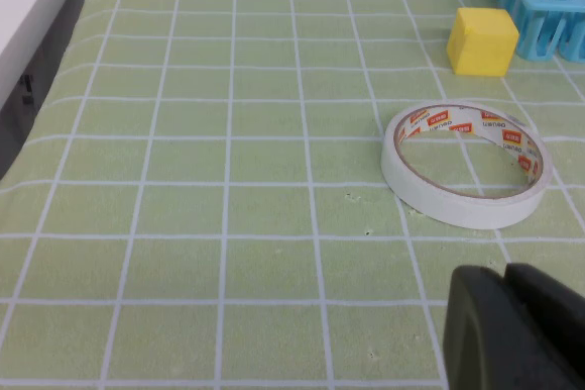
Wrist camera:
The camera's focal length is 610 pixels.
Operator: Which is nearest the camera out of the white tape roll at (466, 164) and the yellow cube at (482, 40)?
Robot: The closer one is the white tape roll.
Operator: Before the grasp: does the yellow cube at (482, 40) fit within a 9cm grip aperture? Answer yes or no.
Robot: yes
